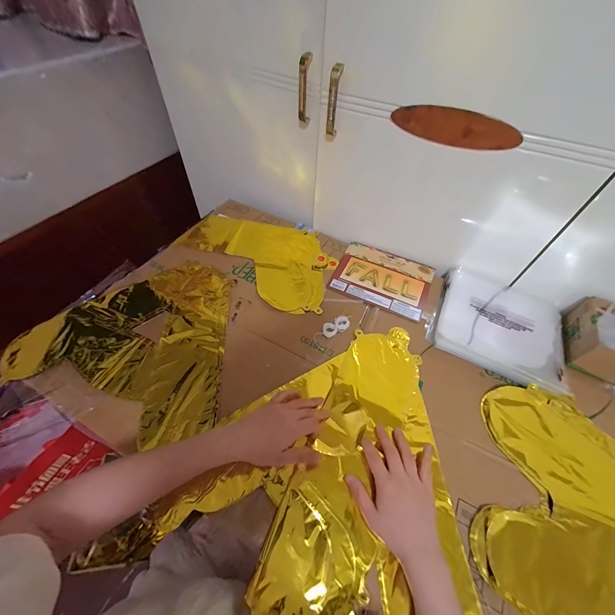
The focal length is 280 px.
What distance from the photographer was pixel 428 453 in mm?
398

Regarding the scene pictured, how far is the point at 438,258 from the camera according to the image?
2.208 feet

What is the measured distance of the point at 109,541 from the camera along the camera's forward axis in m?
0.733

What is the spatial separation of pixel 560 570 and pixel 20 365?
2.772 ft

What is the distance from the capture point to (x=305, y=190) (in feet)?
2.249

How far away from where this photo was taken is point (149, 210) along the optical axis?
0.919m

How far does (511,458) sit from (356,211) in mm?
546

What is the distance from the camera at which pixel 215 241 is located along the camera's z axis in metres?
0.671

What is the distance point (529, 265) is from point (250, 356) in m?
0.565

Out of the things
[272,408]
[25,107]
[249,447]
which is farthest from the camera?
[25,107]

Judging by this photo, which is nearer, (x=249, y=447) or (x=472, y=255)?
(x=249, y=447)

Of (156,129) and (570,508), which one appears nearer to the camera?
(570,508)

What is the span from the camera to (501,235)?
57.4 centimetres

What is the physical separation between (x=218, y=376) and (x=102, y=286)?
0.338m

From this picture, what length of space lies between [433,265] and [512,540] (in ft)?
1.682

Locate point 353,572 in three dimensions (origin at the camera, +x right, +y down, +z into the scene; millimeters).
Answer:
(54, 316, 340)

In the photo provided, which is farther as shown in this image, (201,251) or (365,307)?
(201,251)

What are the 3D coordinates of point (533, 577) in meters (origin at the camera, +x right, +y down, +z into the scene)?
(0.273, 0.326, 0.344)

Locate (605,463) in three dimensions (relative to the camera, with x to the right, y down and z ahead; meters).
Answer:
(0.441, 0.230, 0.421)

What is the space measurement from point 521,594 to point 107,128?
1.302 m

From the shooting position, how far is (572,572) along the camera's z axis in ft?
1.128

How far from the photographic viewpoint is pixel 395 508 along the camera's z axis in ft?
1.161

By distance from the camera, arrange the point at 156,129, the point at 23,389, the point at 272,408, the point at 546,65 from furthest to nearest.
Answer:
1. the point at 156,129
2. the point at 546,65
3. the point at 23,389
4. the point at 272,408
